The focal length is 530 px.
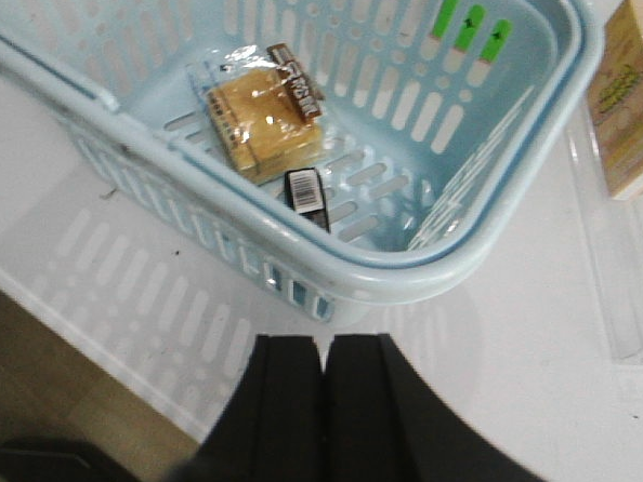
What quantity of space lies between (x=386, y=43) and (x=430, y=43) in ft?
0.11

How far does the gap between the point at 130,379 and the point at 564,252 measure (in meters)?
0.35

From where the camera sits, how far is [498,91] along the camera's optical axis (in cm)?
35.3

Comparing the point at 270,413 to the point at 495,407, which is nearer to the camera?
the point at 270,413

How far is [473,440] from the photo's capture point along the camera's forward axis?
0.251ft

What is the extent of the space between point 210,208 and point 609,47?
41.5 cm

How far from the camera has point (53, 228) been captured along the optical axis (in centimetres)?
40.5

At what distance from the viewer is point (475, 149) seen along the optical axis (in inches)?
14.82

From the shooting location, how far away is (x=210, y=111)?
401mm

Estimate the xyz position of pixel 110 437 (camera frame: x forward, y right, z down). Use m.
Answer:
(1.067, -0.417, 0.389)

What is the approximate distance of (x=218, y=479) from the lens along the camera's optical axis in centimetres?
7.0

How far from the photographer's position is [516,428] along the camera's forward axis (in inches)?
14.90

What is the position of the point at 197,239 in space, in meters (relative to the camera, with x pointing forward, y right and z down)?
(0.393, -0.092, -0.001)

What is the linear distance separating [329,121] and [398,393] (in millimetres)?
396

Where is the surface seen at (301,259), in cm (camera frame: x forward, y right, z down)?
(21.6, -0.8, 0.8)

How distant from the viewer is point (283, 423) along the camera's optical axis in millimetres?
84

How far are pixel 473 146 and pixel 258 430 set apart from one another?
1.116 feet

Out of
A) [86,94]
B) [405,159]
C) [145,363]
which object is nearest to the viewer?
[86,94]

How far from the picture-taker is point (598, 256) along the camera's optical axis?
1.455ft

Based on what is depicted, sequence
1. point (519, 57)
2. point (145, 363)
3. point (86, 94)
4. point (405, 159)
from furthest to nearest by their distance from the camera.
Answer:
point (405, 159), point (145, 363), point (519, 57), point (86, 94)

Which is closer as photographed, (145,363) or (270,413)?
(270,413)

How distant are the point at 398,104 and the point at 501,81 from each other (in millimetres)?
91

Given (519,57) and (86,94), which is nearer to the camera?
(86,94)
